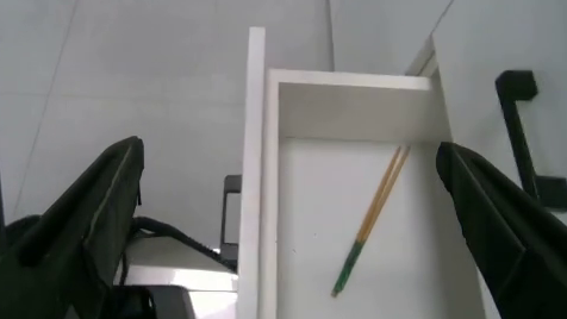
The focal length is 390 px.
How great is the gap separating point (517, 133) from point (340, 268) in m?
0.284

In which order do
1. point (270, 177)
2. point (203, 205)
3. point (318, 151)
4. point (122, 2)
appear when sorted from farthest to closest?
point (122, 2) → point (203, 205) → point (318, 151) → point (270, 177)

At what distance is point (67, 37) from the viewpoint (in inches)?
40.71

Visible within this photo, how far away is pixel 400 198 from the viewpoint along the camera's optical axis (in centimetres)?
52.3

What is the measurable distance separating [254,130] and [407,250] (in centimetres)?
26.1

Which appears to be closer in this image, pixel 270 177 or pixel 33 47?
pixel 270 177

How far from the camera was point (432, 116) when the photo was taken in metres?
0.498

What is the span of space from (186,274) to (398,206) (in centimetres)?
34.2

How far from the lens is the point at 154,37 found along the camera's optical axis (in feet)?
3.417

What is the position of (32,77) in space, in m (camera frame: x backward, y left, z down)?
(-0.981, 0.658, -0.214)

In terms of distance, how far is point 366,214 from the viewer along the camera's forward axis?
20.10 inches

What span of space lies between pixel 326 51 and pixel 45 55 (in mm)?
754

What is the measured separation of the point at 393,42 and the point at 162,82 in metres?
0.661

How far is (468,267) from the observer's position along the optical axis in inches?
19.34

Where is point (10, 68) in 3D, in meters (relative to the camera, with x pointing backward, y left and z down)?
(-0.991, 0.727, -0.243)

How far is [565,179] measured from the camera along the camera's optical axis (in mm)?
225

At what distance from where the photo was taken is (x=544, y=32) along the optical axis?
240 millimetres

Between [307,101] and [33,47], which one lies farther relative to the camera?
[33,47]

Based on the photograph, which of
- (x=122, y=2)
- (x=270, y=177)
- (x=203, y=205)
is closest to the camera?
(x=270, y=177)

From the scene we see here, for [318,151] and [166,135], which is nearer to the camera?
[318,151]

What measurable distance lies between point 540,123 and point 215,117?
77.3 centimetres

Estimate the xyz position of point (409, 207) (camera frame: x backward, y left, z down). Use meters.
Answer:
(-0.518, -0.165, 0.064)

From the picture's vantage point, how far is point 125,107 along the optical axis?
0.952 meters
